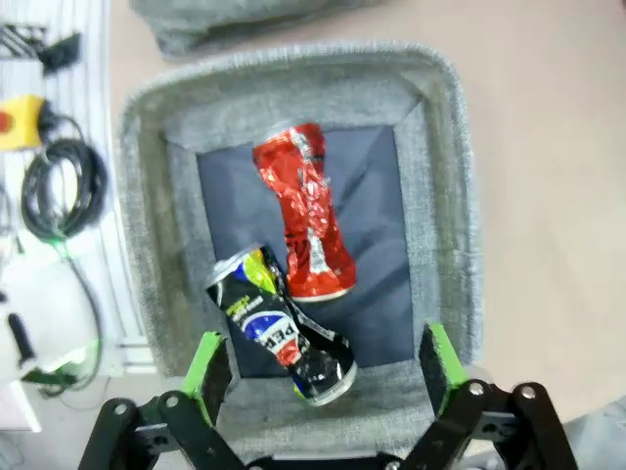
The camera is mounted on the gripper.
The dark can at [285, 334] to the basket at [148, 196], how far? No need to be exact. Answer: ~14cm
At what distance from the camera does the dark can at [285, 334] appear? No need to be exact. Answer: The camera is 25cm from the dark can at [285, 334].
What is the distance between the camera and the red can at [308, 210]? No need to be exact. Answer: Around 25cm.
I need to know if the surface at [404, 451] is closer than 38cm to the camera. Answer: yes
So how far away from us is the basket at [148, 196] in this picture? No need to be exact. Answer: Approximately 23cm.
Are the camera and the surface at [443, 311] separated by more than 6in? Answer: yes
